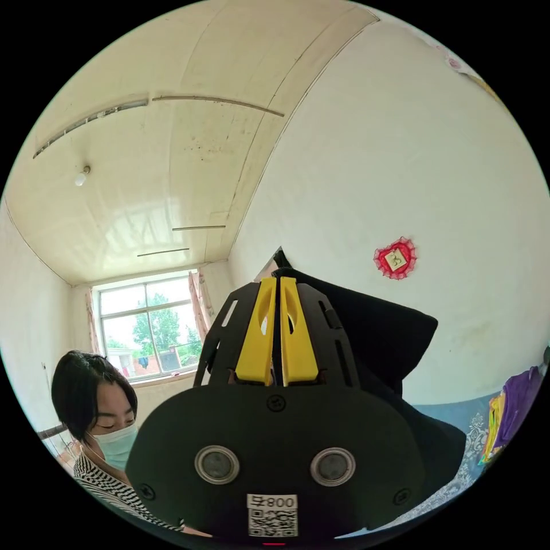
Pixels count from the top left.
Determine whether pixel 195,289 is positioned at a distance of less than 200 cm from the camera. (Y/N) N
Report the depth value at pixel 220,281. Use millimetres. 3766
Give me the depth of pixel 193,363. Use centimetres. 315.4
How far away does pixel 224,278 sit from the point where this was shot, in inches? 150.6
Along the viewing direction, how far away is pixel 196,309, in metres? 3.457
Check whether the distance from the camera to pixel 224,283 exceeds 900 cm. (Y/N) N
